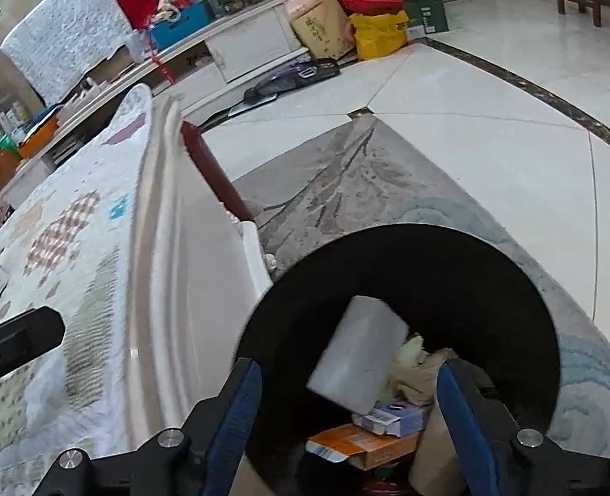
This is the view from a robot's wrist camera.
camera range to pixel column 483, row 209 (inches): 30.3
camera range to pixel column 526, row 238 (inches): 26.5
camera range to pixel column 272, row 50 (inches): 63.8
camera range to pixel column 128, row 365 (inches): 6.5
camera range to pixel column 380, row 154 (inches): 41.2
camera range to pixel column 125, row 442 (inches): 5.1
